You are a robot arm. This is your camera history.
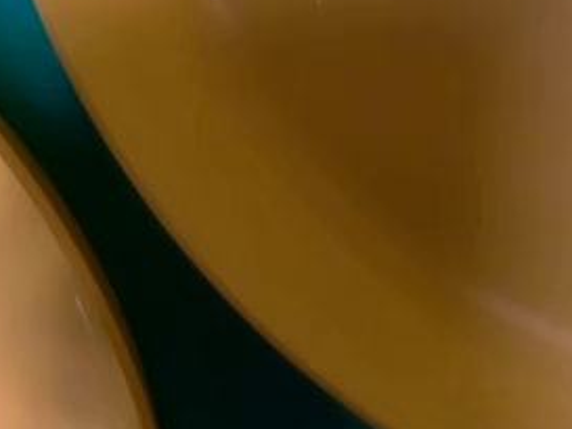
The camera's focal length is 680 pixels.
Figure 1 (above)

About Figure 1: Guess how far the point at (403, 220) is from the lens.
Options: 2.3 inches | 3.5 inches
3.5 inches
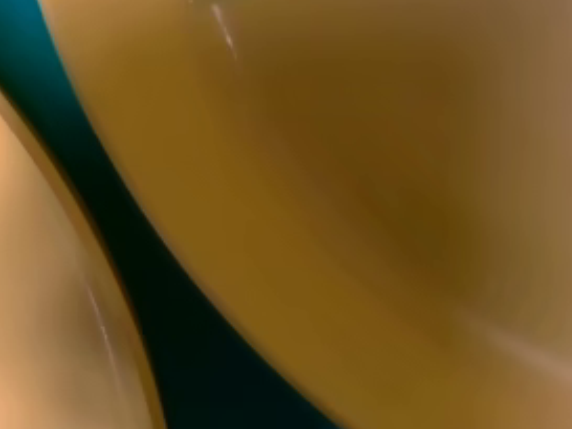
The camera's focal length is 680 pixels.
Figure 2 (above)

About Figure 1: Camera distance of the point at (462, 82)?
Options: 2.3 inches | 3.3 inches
3.3 inches
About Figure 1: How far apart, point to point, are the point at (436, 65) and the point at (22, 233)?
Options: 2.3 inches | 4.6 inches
2.3 inches
